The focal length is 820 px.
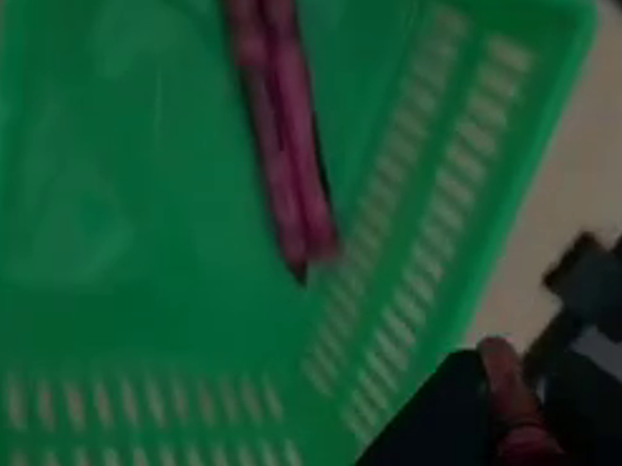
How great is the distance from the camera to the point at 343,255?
0.24 meters

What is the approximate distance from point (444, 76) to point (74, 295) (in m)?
0.11

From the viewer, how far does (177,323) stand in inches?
9.49

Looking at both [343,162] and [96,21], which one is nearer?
[96,21]

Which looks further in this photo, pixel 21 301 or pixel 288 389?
pixel 288 389

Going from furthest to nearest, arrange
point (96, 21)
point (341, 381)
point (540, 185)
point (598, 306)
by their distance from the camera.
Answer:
point (598, 306)
point (540, 185)
point (341, 381)
point (96, 21)

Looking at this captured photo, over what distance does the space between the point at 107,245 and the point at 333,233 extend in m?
0.06

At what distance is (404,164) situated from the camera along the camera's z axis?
0.717 ft

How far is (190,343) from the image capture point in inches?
9.69

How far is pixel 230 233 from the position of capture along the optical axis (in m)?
0.23

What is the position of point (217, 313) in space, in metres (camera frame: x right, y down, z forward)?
(-0.026, 0.023, 0.244)

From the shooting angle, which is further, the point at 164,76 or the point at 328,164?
the point at 328,164

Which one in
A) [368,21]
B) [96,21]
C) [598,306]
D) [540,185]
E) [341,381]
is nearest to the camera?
[96,21]

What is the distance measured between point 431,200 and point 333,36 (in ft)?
0.16

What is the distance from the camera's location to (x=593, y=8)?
16.7 cm

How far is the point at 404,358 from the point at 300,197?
0.170 feet

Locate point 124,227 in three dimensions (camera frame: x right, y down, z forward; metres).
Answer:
(-0.047, -0.001, 0.221)

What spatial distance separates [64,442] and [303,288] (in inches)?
3.01

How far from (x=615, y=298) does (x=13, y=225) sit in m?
0.21

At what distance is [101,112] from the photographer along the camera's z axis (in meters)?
0.20

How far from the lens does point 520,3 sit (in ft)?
0.58

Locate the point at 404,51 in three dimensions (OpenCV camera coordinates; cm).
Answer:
(2.5, -4.9, 21.9)

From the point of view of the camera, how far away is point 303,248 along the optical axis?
0.23 metres
